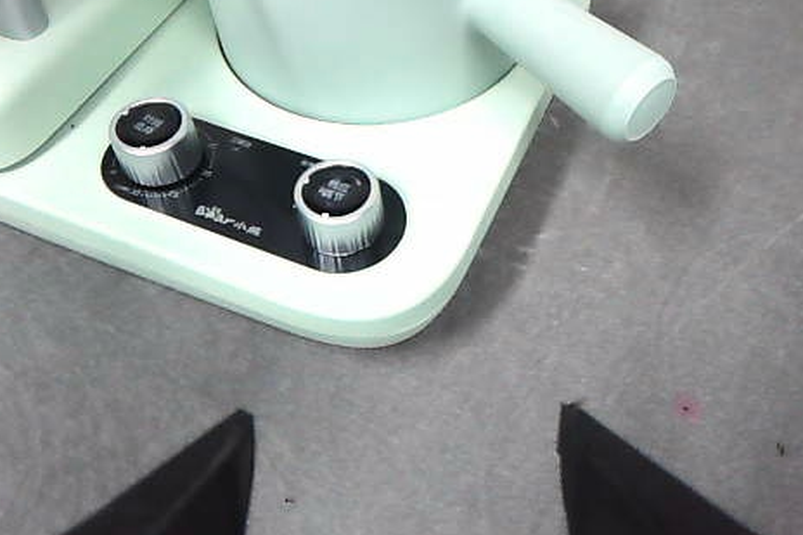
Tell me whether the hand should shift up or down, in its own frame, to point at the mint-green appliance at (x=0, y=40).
up
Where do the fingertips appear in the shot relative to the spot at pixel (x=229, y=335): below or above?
below
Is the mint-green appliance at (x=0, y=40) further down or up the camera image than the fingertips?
up
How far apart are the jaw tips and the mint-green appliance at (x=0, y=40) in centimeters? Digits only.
28.8
